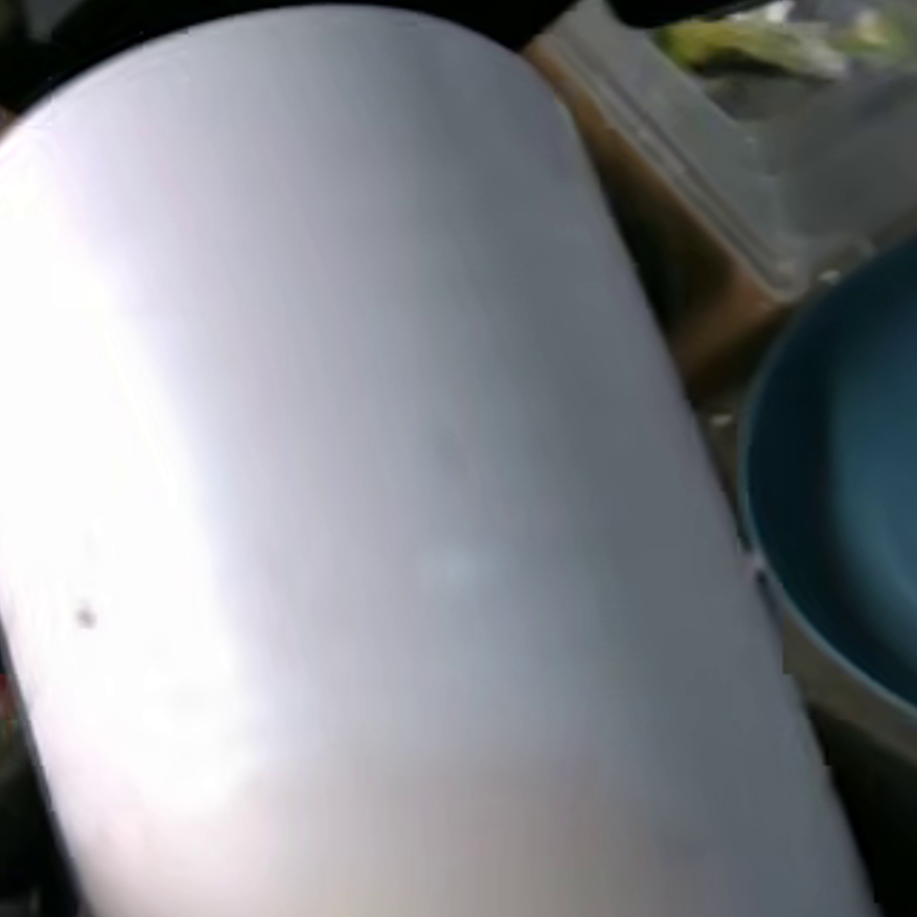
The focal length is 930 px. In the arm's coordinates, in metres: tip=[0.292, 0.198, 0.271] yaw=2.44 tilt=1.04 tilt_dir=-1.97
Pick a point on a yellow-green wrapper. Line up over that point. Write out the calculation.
Yellow-green wrapper: pixel (758, 47)
Going straight down, the gripper lands at: (406, 793)
Offset right in the image ≈ 0.066 m
Offset up in the image ≈ 0.358 m
Image right, in the arm's axes = (cos(yaw), sin(yaw)) = (cos(2.44), sin(2.44)) = (-0.764, 0.645)
Image up, in the arm's axes = (-sin(yaw), cos(yaw)) = (-0.645, -0.764)
Move = offset right × image right + offset up × image up = 0.066 × (-0.764, 0.645) + 0.358 × (-0.645, -0.764) = (-0.281, -0.231) m
Goal = tip + move = (0.292, 0.198) + (-0.281, -0.231) = (0.011, -0.033) m
Distance to move = √((-0.281)² + (-0.231)²) = 0.364 m
Lined up already (within 0.02 m)? 0.364 ≥ 0.02, so no
